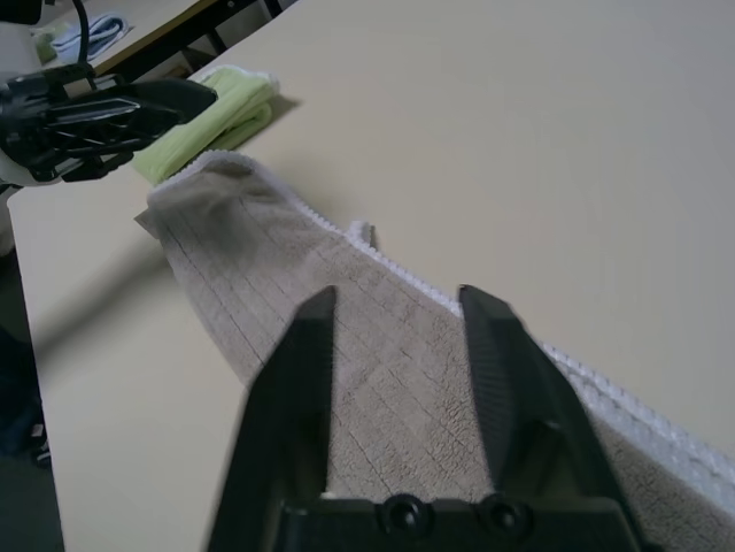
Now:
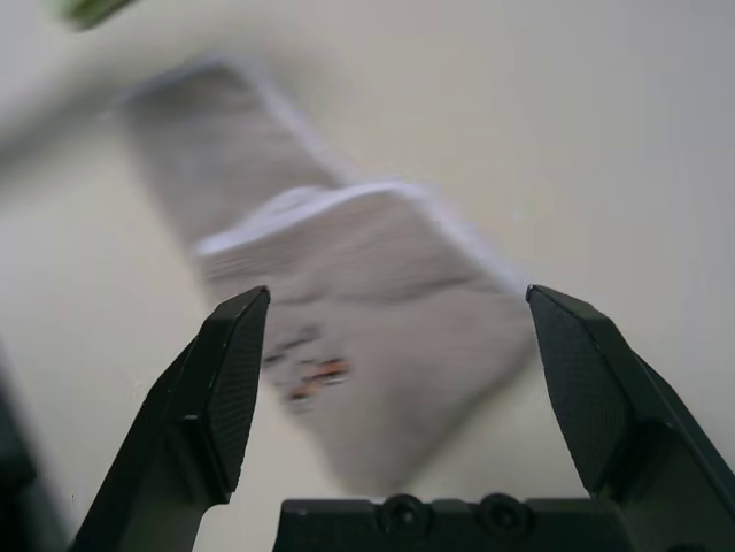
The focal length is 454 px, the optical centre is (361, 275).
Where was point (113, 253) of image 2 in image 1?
[134, 366]
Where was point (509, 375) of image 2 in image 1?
hidden
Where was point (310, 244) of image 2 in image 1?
hidden
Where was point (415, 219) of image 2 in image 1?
[413, 301]
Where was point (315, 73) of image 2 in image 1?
[315, 189]
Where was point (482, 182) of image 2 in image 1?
[473, 260]
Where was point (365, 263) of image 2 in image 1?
[370, 349]
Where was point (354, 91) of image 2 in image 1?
[350, 199]
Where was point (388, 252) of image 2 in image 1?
[390, 335]
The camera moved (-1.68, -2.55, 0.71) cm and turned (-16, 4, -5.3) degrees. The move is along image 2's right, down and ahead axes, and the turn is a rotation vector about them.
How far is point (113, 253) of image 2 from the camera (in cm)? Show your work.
Match in image 1: (134, 366)
Lens distortion: small
Without the rotation = (134, 366) rotated by (16, -4, 5.3) degrees = (94, 216)
Disparity in y = 216 - 253 = -37 px
Pixels from centre = 216 - 275 = -59 px
Depth = (focal length * move down - pixels from centre * move ahead) / disparity = (454 * (-2.55) - (-59) * 0.71) / (-37) = (-1157.7 - (-41.89)) / (-37) = -1115.81 / (-37) = 30.2 cm
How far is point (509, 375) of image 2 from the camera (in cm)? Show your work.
Match in image 1: hidden, so can't triangulate
Depth: about 22.9 cm
